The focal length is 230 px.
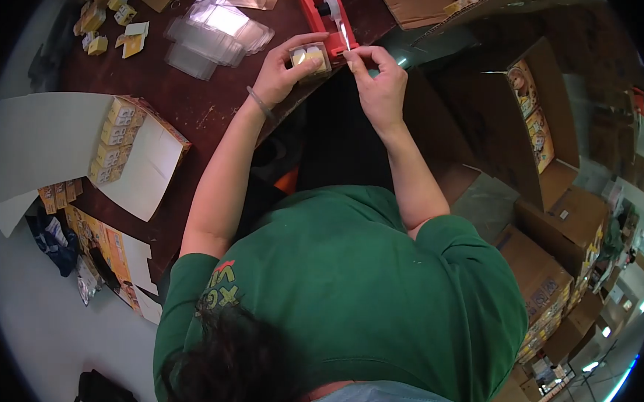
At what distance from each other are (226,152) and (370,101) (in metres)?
0.208

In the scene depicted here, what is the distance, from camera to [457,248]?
225 millimetres

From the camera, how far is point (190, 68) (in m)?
0.320

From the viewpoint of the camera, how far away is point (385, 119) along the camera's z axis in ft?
0.912

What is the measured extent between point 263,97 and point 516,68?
614 mm

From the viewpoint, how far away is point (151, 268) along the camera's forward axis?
1.581ft

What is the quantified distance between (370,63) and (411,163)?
0.509 ft

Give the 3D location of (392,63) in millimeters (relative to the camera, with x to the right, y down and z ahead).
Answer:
(90, -177, 243)

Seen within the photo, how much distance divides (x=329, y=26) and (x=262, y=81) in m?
0.148

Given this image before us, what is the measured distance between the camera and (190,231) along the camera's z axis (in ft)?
0.977

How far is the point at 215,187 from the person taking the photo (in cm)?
29.8

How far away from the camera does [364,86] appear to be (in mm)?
264

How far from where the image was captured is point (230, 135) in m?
0.294

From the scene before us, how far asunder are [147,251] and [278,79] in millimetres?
539

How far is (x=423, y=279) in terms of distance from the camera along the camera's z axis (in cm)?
19.5

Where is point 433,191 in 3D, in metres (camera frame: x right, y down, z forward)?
(0.180, -0.015, 0.334)

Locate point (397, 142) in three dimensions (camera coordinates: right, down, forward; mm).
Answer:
(105, -83, 297)
